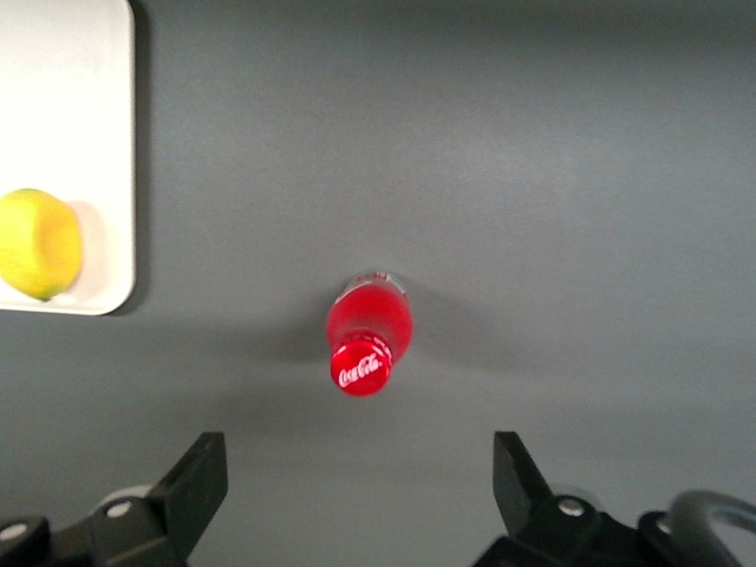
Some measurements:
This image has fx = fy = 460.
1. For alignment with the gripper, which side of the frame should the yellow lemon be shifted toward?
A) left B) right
B)
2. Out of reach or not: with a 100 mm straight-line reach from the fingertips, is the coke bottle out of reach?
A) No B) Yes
A)
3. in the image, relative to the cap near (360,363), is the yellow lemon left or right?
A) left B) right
A)
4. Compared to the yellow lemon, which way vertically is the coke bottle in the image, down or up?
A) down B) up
A)
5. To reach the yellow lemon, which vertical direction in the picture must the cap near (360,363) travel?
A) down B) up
B)
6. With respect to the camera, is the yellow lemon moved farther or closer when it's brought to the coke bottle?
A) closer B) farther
A)
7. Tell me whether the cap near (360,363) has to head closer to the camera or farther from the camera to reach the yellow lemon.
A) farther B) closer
A)
